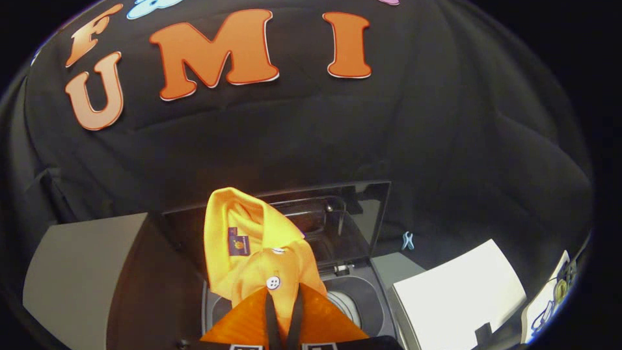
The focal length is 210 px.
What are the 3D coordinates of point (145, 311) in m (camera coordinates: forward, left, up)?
(0.151, 0.220, -0.207)

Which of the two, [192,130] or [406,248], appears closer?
[192,130]

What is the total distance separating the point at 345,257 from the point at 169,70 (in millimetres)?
736

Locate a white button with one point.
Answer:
[273,282]

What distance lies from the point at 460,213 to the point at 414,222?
1.115ft

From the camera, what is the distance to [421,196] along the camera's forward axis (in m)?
0.997

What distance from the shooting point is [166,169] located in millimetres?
593

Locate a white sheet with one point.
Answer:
(459, 299)

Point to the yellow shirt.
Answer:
[244, 234]

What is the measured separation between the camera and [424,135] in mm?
821

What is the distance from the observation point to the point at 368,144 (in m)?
0.773

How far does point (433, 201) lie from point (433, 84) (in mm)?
708

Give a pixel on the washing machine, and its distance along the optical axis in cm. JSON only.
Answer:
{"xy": [364, 291], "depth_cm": 35.7}

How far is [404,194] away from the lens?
96.1 cm

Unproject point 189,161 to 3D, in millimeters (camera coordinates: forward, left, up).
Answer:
(608, 397, 63)

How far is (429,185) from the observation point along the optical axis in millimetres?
971

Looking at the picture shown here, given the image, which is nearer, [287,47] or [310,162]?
[287,47]

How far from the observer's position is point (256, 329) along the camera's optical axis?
67 millimetres

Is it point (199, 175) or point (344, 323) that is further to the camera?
point (199, 175)

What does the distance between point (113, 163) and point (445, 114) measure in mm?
1402

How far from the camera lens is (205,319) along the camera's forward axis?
0.266 m
